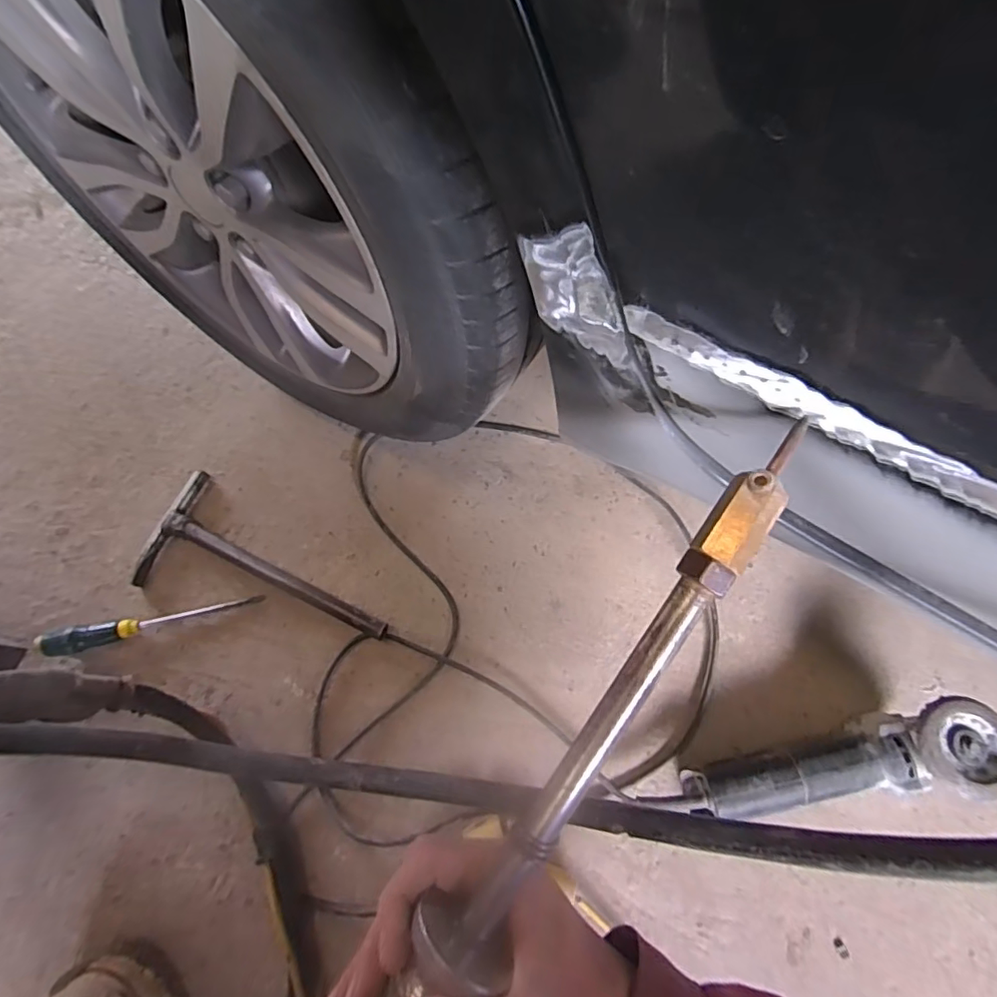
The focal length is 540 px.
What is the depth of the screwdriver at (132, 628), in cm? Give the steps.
Edges: (38, 651), (261, 596)
Real span parallel to the image plane: about 26.3 cm
Span in pixels = sqrt((261 - 38)^2 + (651 - 596)^2) = 230 px
Distance = focal length * real span / span in pixels = 540 * 26.3 / 230 = 61.7 cm
